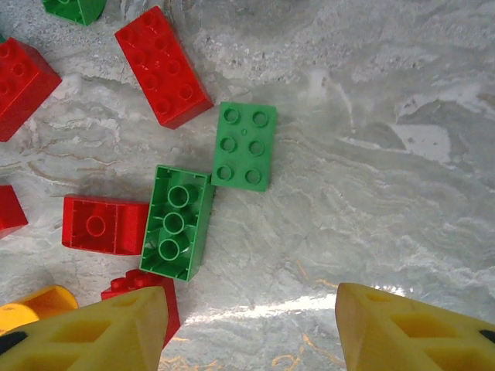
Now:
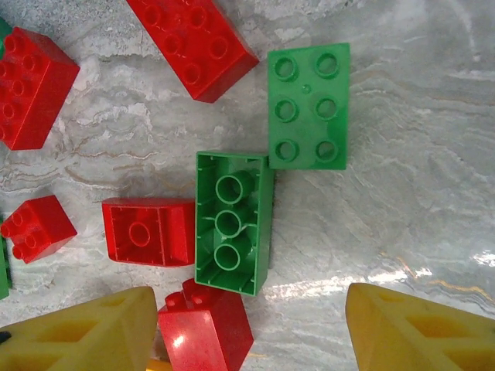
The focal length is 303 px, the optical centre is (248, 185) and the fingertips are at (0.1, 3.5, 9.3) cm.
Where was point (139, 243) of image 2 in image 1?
[94, 234]
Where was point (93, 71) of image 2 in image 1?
[73, 85]
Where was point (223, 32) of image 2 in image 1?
[190, 82]
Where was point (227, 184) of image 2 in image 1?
[176, 193]
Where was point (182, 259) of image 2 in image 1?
[130, 249]
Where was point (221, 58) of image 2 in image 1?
[186, 100]
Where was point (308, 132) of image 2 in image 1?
[242, 162]
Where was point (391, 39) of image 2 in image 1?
[305, 108]
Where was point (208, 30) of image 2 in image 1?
[180, 78]
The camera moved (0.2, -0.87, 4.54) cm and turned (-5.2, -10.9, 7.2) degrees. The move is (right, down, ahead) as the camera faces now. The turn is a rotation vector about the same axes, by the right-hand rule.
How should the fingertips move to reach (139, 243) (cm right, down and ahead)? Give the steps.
Match in image 1: (94, 234)
Lens distortion: small
With the camera's turn undone = (94, 234) rotated by (5.2, 10.9, -7.2) degrees = (167, 218)
Parallax in x = 167 − 139 = 28 px
Pixels from centre = 167 − 248 = -81 px
Depth = (focal length × move right − pixels from centre × move ahead) ÷ parallax = (303 × 0.2 − (-81) × 4.54) ÷ 28 = (60.6 − (-367.74)) ÷ 28 = 428.34 ÷ 28 = 15.3 cm
Right of the camera = (x − centre x) × depth ÷ focal length = (139 − 248) × 15.3 ÷ 303 = -5.5 cm
Down from the camera = (y − centre y) × depth ÷ focal length = (243 − 185) × 15.3 ÷ 303 = 2.9 cm
Offset = (right, down, depth) − fingertips = (-5.5, 2.9, 15.3) − (0.1, 3.5, 9.3) = (-5.6, -0.6, 6.0) cm
Would closing now pinch that exact spot? no
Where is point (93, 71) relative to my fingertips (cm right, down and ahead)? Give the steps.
Match in image 1: (73, 85)
Lens distortion: small
With the camera's turn undone = (73, 85) rotated by (5.2, 10.9, -7.2) degrees = (127, 82)
Parallax in x = 127 − 93 = 34 px
Pixels from centre = 127 − 248 = -121 px
Depth = (focal length × move right − pixels from centre × move ahead) ÷ parallax = (303 × 0.2 − (-121) × 4.54) ÷ 34 = (60.6 − (-549.34)) ÷ 34 = 609.94 ÷ 34 = 17.9 cm
Right of the camera ≈ -9.3 cm
Down from the camera ≈ -6.8 cm
Offset = (right, down, depth) − fingertips = (-9.3, -6.8, 17.9) − (0.1, 3.5, 9.3) = (-9.4, -10.3, 8.6) cm
Would closing now pinch that exact spot? no
